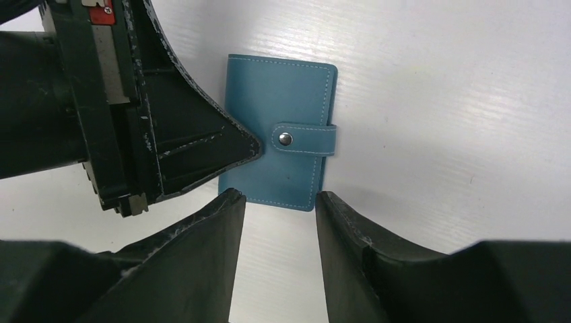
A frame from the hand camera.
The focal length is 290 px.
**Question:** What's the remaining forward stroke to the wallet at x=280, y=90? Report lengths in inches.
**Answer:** 3.3

